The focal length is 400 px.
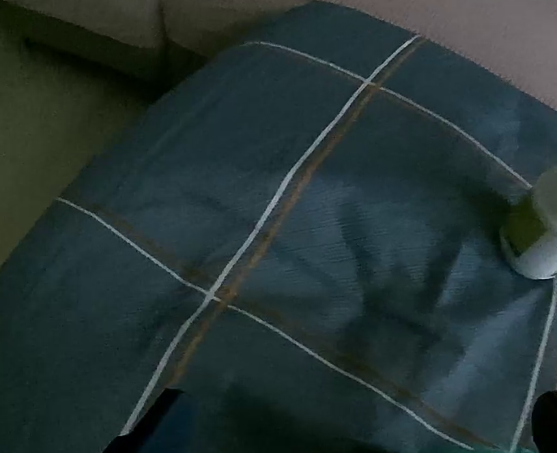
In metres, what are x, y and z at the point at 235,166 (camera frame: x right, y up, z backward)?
(-0.029, 0.039, -0.261)

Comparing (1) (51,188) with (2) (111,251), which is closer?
(2) (111,251)

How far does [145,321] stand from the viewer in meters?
0.205

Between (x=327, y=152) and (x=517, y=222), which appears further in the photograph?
(x=327, y=152)

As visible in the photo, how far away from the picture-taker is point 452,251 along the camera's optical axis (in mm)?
238

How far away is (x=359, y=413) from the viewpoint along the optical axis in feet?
0.606

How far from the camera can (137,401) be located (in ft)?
0.596

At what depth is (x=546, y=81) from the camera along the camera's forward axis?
390 millimetres

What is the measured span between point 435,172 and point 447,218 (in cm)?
3.9

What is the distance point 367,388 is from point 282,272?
7.9 centimetres

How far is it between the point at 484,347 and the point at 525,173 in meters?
0.162

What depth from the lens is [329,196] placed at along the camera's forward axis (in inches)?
9.93

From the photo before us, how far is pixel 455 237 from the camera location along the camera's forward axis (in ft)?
0.800

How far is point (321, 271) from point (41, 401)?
17.9 cm

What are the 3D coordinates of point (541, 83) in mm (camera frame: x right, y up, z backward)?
(303, 186, -386)

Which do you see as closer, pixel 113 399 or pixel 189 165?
pixel 113 399

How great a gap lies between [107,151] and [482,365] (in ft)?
0.938

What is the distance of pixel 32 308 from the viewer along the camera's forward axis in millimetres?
204

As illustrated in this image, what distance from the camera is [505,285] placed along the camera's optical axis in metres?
0.228

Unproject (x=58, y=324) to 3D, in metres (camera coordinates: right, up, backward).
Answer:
(-0.128, -0.050, -0.200)

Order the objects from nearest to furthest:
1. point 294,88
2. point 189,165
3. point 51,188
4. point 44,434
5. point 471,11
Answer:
point 44,434 → point 189,165 → point 294,88 → point 471,11 → point 51,188

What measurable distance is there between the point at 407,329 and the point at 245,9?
0.479 meters

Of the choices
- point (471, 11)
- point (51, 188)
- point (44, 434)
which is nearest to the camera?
point (44, 434)
